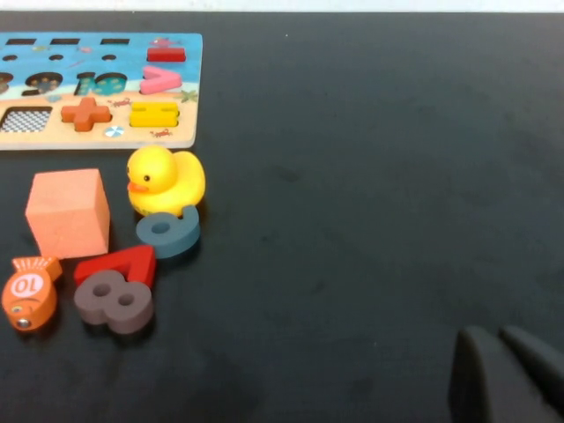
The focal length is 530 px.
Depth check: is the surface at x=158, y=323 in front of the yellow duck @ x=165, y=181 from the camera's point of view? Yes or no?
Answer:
yes
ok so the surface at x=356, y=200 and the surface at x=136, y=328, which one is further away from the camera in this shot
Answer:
the surface at x=356, y=200
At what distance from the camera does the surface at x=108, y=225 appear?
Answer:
31.6 centimetres
